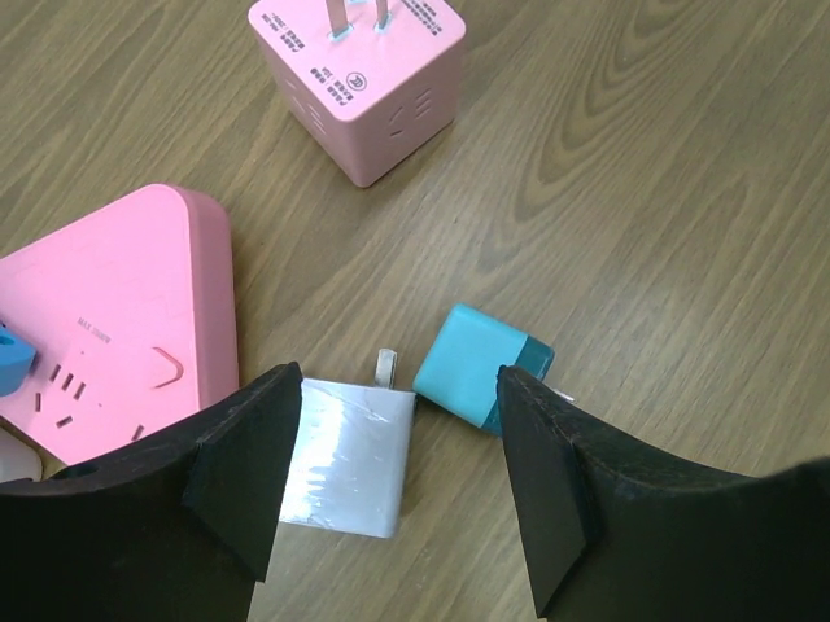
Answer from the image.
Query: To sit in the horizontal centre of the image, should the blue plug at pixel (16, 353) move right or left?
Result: right
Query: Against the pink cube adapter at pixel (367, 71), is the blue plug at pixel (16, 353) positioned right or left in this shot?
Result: left
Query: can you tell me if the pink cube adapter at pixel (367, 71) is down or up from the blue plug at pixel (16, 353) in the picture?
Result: up
